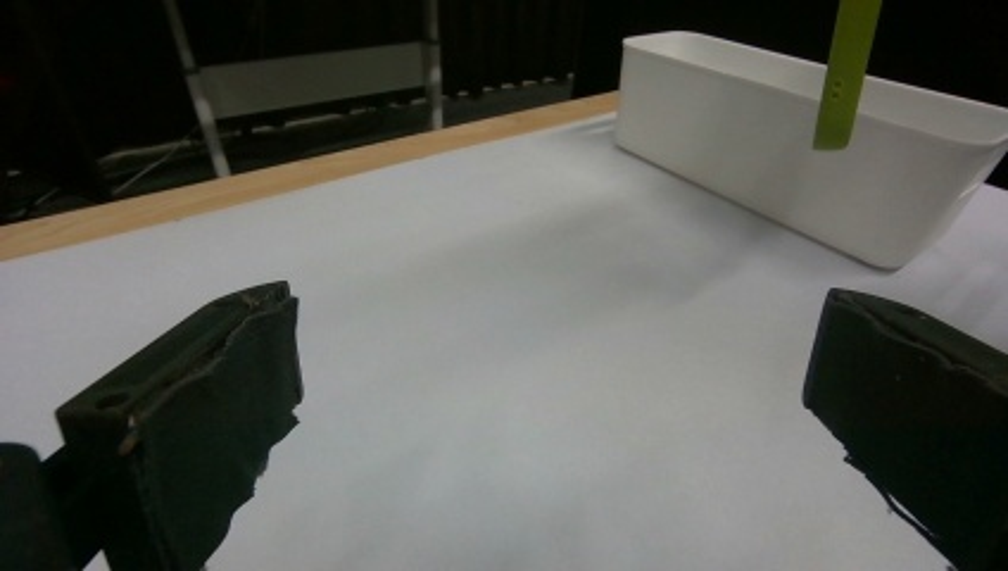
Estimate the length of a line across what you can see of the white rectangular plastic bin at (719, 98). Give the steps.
True span ~ 25.8 cm
Edge pixels: (619, 108), (970, 194)
Span in pixels = sqrt((970 - 619)**2 + (194 - 108)**2) = 361 px
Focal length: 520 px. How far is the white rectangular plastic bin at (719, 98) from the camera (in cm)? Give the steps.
Depth = focal length * true span / span in pixels = 520 * 25.8 / 361 = 37.2 cm
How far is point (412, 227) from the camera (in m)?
0.370
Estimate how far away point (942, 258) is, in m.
0.365
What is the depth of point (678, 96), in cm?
41.6
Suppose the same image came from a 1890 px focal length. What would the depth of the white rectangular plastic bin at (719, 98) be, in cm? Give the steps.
Depth = focal length * true span / span in pixels = 1890 * 25.8 / 361 = 135.1 cm
